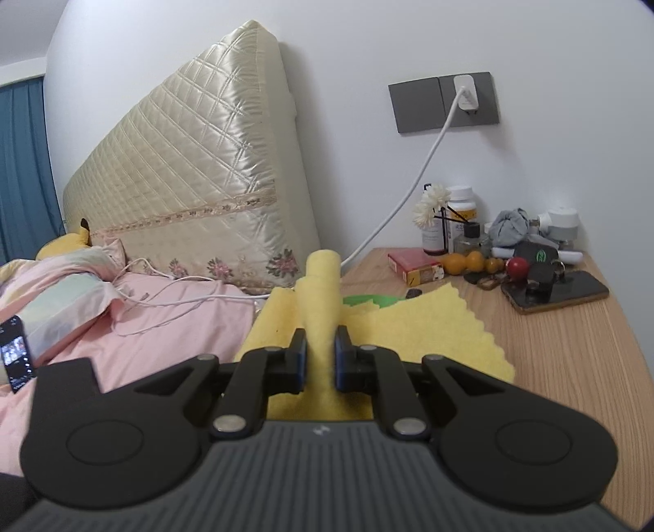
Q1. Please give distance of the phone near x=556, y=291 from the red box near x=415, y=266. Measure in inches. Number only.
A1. 7.5

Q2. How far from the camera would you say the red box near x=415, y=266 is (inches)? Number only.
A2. 15.4

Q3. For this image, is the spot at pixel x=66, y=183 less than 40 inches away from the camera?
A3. no

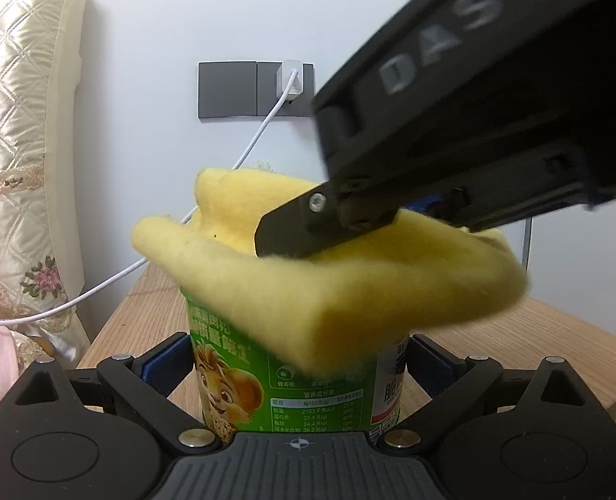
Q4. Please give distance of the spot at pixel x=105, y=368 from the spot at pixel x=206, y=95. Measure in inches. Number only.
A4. 23.6

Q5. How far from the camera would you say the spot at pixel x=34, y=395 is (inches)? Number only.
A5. 2.6

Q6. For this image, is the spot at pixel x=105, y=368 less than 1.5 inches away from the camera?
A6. no

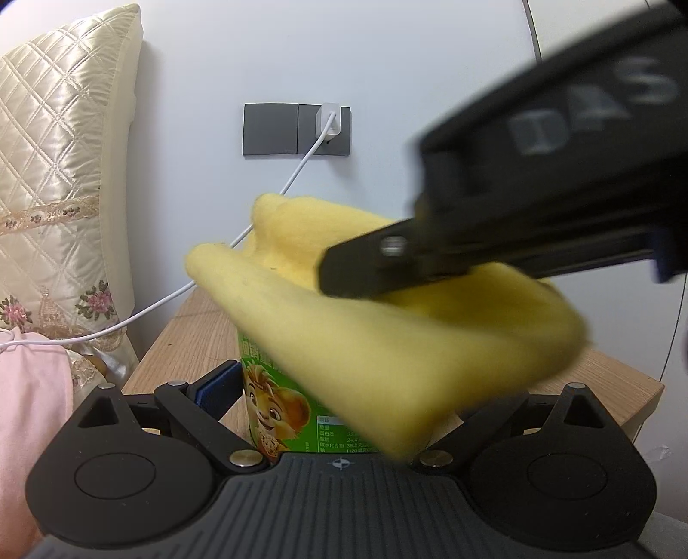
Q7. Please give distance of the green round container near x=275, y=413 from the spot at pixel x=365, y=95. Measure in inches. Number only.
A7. 20.3

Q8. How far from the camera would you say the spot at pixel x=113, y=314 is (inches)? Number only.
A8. 13.9

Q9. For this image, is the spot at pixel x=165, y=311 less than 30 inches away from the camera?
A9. yes

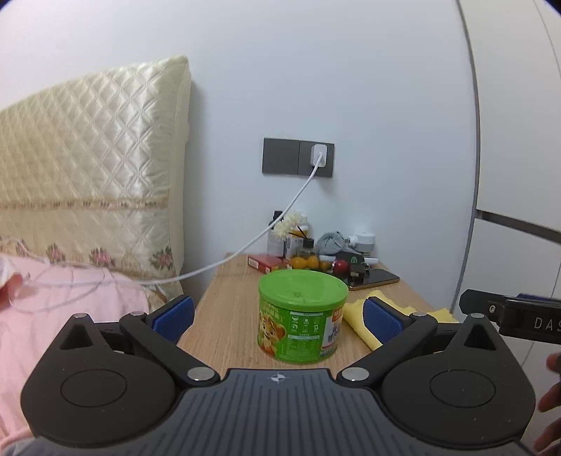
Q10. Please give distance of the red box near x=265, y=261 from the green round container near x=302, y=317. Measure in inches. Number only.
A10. 11.4

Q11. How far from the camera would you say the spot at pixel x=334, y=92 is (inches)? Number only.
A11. 22.1

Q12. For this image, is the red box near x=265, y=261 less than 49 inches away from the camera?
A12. yes

